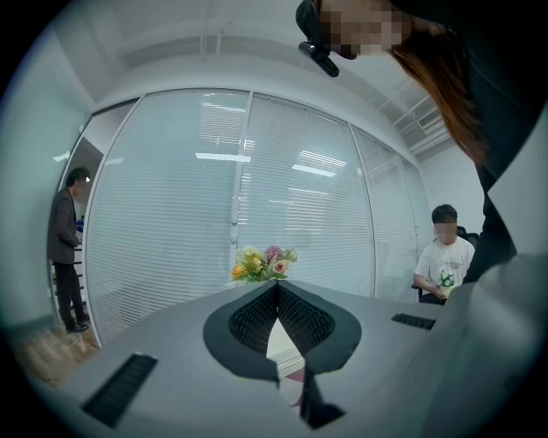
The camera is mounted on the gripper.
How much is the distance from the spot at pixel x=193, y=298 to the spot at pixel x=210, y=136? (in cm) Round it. 97 cm.
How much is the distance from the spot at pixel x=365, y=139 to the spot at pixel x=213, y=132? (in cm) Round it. 152 cm.
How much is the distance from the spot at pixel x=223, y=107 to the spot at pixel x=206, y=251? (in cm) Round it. 104 cm.
